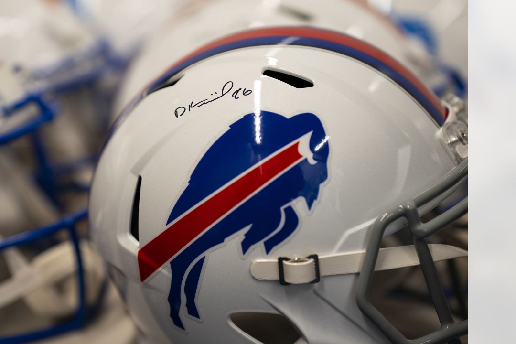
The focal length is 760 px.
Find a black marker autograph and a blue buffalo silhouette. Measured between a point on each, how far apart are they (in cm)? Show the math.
Black marker autograph: at (208, 101), depth ~ 51.5 cm
Blue buffalo silhouette: at (260, 205), depth ~ 48.6 cm
Gap in the image plane ~ 7.7 cm
Depth gap = 51.5 - 48.6 = 2.9 cm
Straight-line distance = sqrt(gap in the image plane**2 + depth gap**2) = sqrt(7.7**2 + 2.9**2) = 8.2 cm
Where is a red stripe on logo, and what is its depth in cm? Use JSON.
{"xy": [210, 211], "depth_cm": 49.3}
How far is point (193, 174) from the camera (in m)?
0.50
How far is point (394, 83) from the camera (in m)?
0.52
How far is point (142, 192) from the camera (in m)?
0.52
